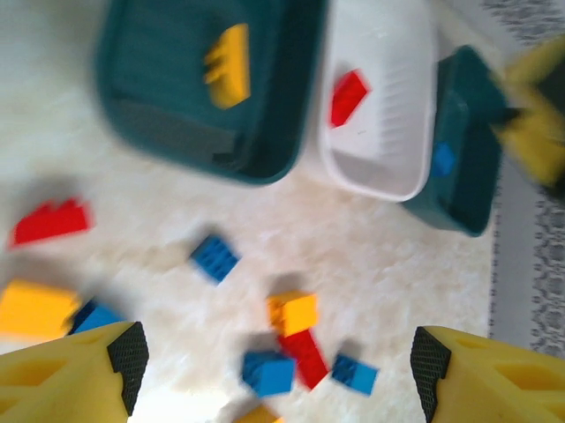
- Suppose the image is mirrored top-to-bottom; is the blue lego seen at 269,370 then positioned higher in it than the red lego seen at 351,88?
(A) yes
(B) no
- A
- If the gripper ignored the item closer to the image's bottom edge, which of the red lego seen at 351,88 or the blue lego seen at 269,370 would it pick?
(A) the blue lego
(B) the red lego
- B
